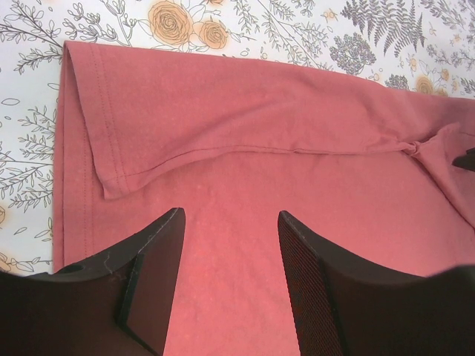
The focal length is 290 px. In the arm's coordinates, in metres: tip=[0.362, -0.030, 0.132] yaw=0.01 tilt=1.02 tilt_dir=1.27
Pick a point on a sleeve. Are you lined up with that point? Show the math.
Sleeve: at (111, 141)
Going straight down, the gripper lands at: (172, 209)
Offset right in the image ≈ -0.051 m
Offset up in the image ≈ 0.055 m
Image right, in the arm's axes = (cos(yaw), sin(yaw)) = (cos(0.01), sin(0.01)) = (1.000, 0.010)
Image up, in the arm's axes = (-sin(yaw), cos(yaw)) = (-0.010, 1.000)
Move = offset right * image right + offset up * image up = -0.051 * (1.000, 0.010) + 0.055 * (-0.010, 1.000) = (-0.052, 0.054) m
Goal = tip + move = (0.362, -0.030) + (-0.052, 0.054) = (0.310, 0.024) m
Length of the move = sqrt((-0.052)^2 + 0.054^2) = 0.075 m
Lined up (within 0.02 m)? 0.075 >= 0.02, so no
